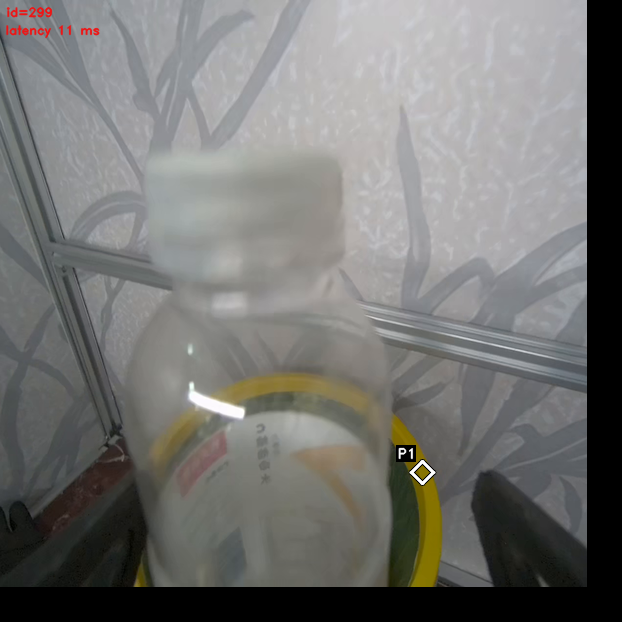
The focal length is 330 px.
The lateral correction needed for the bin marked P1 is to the right.
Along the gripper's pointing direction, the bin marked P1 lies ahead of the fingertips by 5.7 in.
